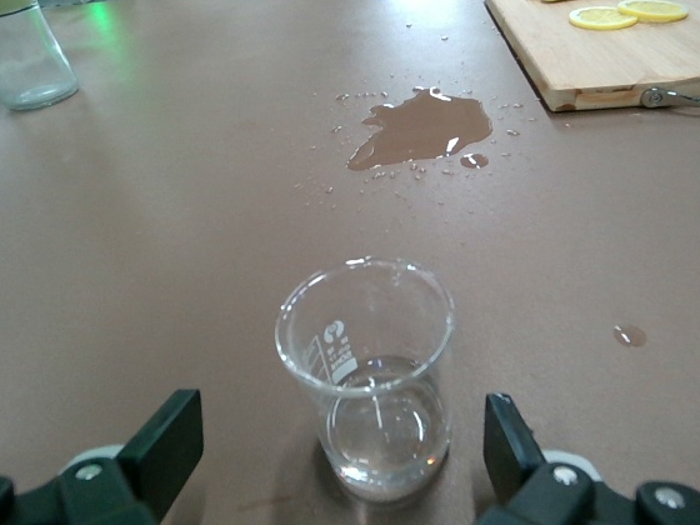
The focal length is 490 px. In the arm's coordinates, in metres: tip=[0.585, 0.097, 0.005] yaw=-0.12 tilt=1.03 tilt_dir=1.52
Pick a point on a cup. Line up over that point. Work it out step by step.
Cup: pixel (366, 368)
Spot straight below the gripper: (347, 403)
Gap right in the image ≈ 0.006 m
Gap up in the image ≈ 0.021 m
Image right, in the arm's axes = (cos(yaw), sin(yaw)) = (cos(-0.12), sin(-0.12)) = (0.993, -0.120)
Image up, in the arm's axes = (-sin(yaw), cos(yaw)) = (0.120, 0.993)
Move = gap right × image right + gap up × image up = 0.006 × (0.993, -0.120) + 0.021 × (0.120, 0.993) = (0.008, 0.020) m
Target = tip + move = (0.585, 0.097) + (0.008, 0.020) = (0.593, 0.117) m
Length of the move = √(0.008² + 0.020²) = 0.022 m
Lined up before the move (within 0.02 m)? 0.022 ≥ 0.02, so no
